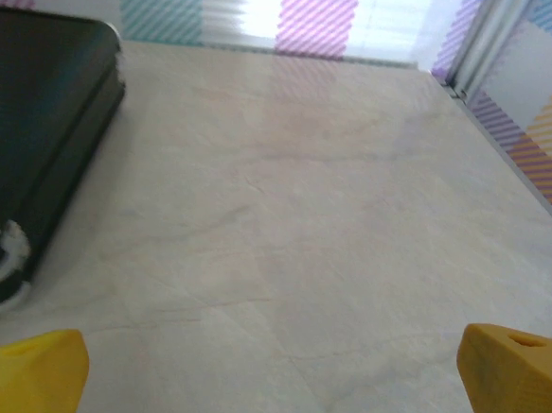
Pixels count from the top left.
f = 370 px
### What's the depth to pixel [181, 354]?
17.1cm

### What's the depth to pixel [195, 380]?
16.4cm

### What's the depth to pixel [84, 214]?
21.9cm

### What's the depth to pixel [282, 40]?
44.8cm

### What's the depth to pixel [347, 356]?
18.5cm

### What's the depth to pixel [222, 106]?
33.1cm

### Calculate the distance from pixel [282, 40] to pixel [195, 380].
40.0cm

